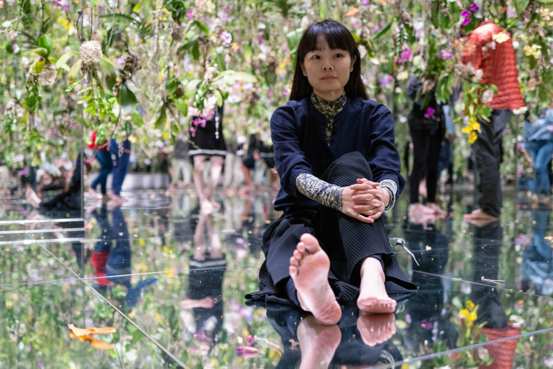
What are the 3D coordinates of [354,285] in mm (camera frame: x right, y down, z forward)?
(216, 281, 1540)

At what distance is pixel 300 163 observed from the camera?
158 centimetres

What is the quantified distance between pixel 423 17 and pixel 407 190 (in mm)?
3836

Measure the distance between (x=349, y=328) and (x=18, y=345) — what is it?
0.71m

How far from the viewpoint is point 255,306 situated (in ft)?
4.79

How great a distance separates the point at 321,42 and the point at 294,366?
0.96m

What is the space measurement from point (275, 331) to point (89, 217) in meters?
2.86

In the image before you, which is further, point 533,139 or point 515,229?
point 533,139

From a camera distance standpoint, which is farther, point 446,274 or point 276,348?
point 446,274

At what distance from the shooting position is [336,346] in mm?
1120

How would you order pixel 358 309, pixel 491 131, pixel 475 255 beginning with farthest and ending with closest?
pixel 491 131 > pixel 475 255 > pixel 358 309

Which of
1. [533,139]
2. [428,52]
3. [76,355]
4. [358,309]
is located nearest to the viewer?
[76,355]

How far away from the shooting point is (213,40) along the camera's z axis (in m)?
2.77

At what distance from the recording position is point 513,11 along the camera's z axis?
3469 mm

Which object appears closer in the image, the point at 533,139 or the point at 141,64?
the point at 141,64

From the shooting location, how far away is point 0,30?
8.23 feet

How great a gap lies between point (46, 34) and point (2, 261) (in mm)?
890

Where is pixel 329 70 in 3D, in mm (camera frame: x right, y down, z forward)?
(154, -333, 1632)

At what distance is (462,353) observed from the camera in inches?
43.4

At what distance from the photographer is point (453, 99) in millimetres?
4379

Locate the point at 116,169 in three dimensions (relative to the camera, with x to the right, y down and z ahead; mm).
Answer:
(-1559, -148, 5368)

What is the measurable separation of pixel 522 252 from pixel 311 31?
1.43m

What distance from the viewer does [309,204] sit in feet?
5.45
